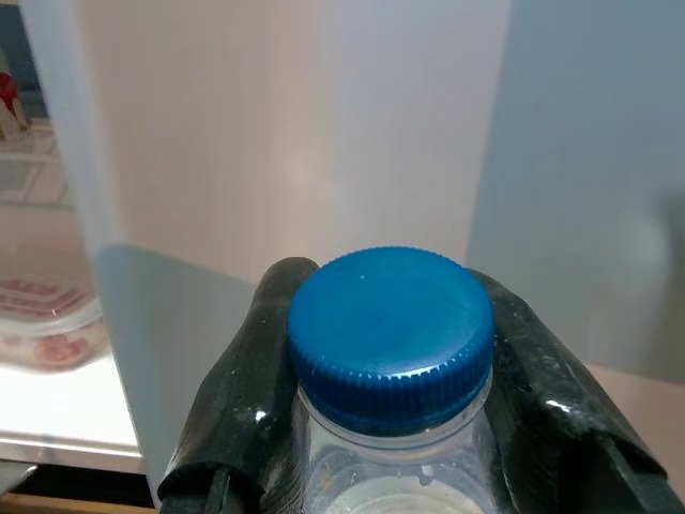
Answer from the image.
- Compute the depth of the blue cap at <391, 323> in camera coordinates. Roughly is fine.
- 6 centimeters
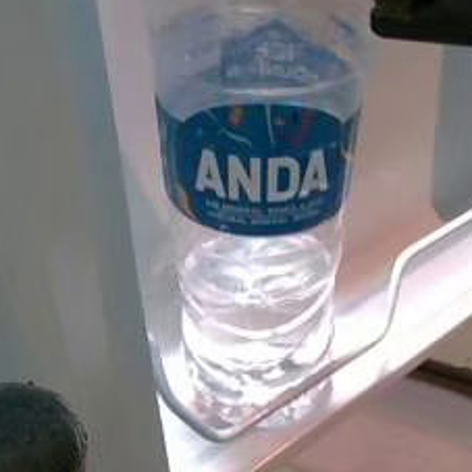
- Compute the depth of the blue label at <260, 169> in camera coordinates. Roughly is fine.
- 26 centimeters
